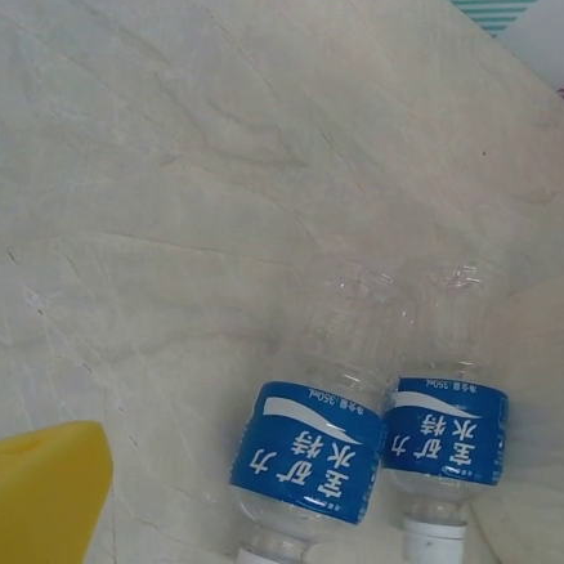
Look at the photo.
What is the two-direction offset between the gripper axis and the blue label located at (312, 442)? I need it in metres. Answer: Left 0.020 m / down 0.087 m.
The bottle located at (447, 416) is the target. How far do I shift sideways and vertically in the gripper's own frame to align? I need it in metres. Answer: Right 0.043 m / down 0.107 m.
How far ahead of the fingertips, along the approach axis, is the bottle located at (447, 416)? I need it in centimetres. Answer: 12.0 cm.
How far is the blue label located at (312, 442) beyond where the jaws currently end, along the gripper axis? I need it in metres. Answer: 0.085 m.
